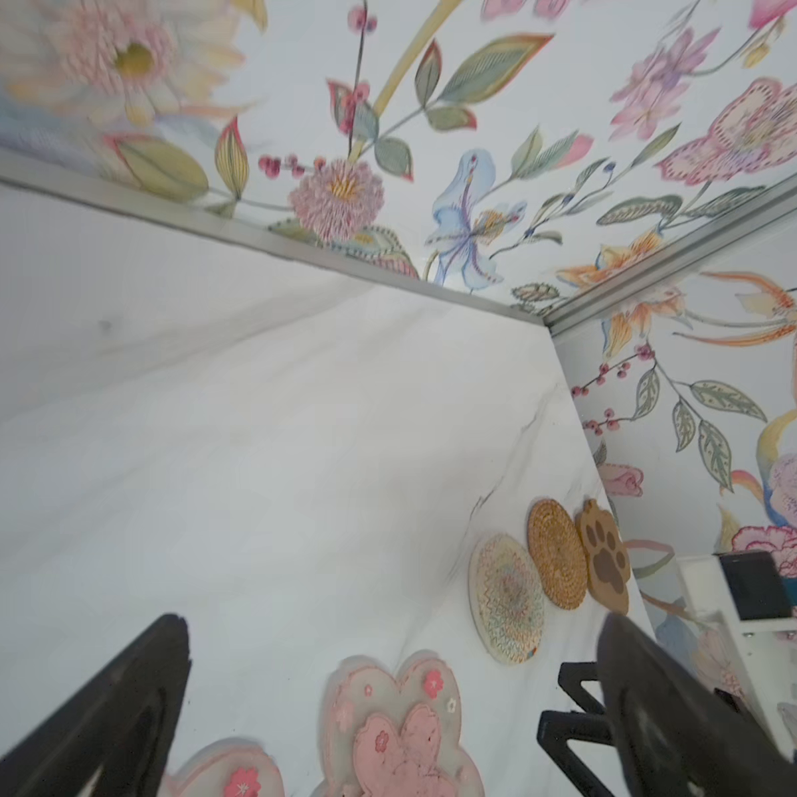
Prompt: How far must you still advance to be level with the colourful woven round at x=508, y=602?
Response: 0.217 meters.

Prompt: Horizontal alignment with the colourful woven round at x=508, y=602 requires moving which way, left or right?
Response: Right.

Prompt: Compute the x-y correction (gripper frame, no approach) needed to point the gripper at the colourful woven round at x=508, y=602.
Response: Right 0.107 meters / down 0.254 meters.

